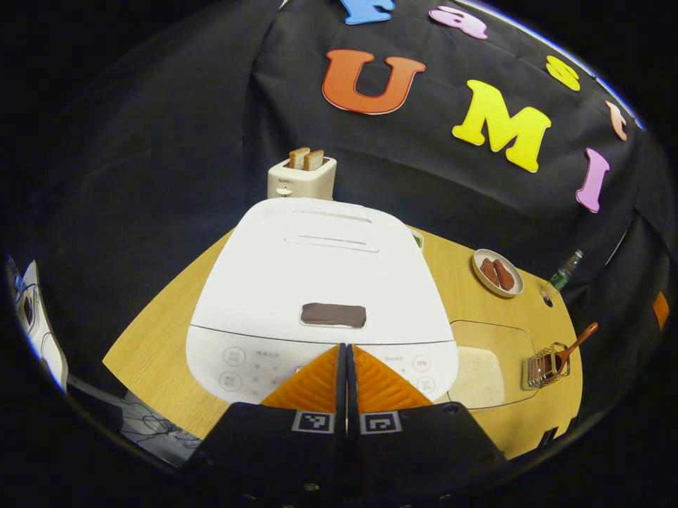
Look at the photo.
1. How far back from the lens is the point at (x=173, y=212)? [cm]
I'd say 58.5 centimetres.
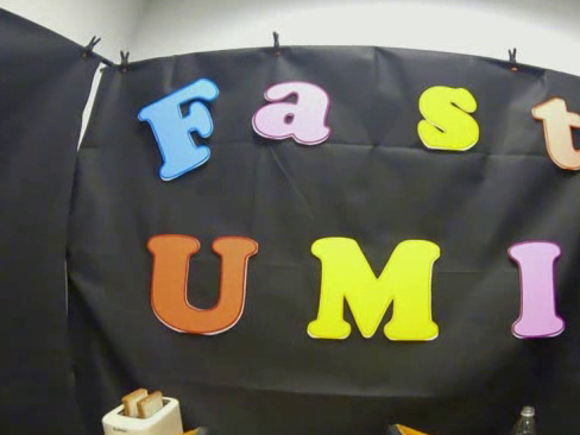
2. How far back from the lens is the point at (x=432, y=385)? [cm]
I'd say 80.9 centimetres.
